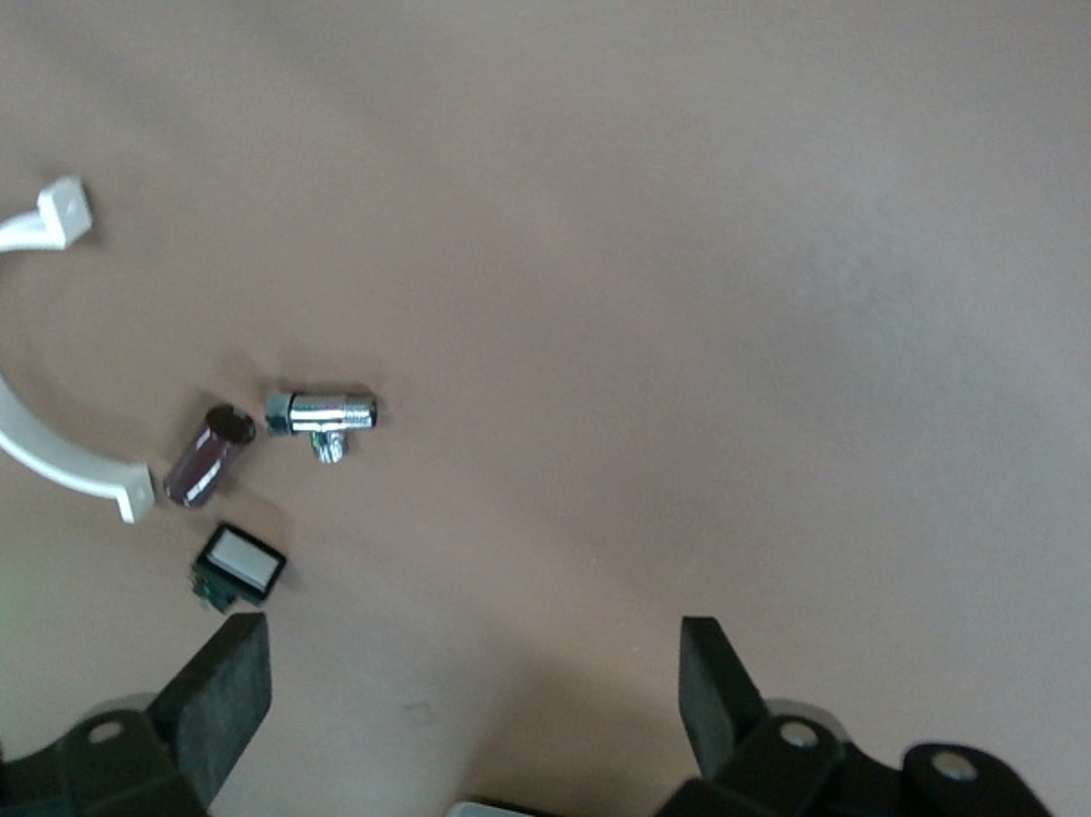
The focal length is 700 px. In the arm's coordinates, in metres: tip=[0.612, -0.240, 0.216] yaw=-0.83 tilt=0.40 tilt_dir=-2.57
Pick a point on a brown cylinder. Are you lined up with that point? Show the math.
Brown cylinder: at (225, 432)
Going straight down, the gripper lands at: (524, 309)
Offset right in the picture: about -0.166 m
Offset up in the picture: about -0.065 m
Picture right, in the arm's axes = (cos(yaw), sin(yaw)) = (cos(-0.83), sin(-0.83)) = (0.675, -0.738)
Picture up, in the arm's axes = (-sin(yaw), cos(yaw)) = (0.738, 0.675)
Move = offset right * picture right + offset up * picture up = -0.166 * (0.675, -0.738) + (-0.065) * (0.738, 0.675) = (-0.160, 0.079) m
Target = tip + move = (0.612, -0.240) + (-0.160, 0.079) = (0.452, -0.161) m
Distance to move = sqrt((-0.160)^2 + 0.079^2) = 0.178 m
Lined up (within 0.02 m)? 0.178 >= 0.02, so no
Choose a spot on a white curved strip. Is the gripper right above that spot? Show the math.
White curved strip: at (60, 221)
Going straight down, the gripper lands at: (524, 309)
Offset right in the picture: about -0.221 m
Offset up in the picture: about 0.053 m
Picture right, in the arm's axes = (cos(yaw), sin(yaw)) = (cos(-0.83), sin(-0.83)) = (0.675, -0.738)
Picture up, in the arm's axes = (-sin(yaw), cos(yaw)) = (0.738, 0.675)
Move = offset right * picture right + offset up * picture up = -0.221 * (0.675, -0.738) + 0.053 * (0.738, 0.675) = (-0.110, 0.199) m
Target = tip + move = (0.612, -0.240) + (-0.110, 0.199) = (0.502, -0.041) m
Distance to move = sqrt((-0.110)^2 + 0.199^2) = 0.227 m
Lined up (within 0.02 m)? 0.227 >= 0.02, so no
